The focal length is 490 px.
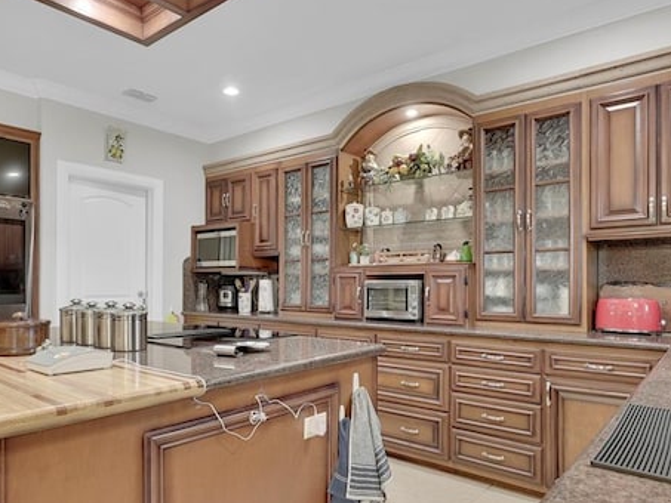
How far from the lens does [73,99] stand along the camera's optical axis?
4133mm

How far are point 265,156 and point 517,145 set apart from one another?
2389 mm

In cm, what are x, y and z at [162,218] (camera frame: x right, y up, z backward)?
(-175, 33, -482)

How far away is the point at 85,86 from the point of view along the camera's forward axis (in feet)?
13.3

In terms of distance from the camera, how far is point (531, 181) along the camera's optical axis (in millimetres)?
3186

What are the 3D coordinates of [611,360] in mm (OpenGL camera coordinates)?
(1454, -582, -2681)

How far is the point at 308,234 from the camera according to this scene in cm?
432

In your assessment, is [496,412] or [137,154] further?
[137,154]

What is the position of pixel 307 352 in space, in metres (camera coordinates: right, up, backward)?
(-0.11, -0.38, -1.79)

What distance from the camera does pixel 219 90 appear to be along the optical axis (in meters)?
4.23

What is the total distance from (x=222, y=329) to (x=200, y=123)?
3301mm

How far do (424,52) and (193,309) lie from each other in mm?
3278

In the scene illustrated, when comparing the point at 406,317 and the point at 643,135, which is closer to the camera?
the point at 643,135

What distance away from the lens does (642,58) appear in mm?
2903

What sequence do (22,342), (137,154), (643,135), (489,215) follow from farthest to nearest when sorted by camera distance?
1. (137,154)
2. (489,215)
3. (643,135)
4. (22,342)

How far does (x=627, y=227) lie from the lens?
2885 millimetres

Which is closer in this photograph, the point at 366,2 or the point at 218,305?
the point at 366,2

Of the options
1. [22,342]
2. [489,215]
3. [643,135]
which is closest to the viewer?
[22,342]

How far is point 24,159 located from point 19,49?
2.91ft

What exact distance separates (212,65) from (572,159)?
8.55ft

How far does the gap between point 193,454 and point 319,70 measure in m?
3.22

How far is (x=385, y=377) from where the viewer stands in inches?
136

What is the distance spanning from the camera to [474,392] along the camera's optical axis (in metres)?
3.09
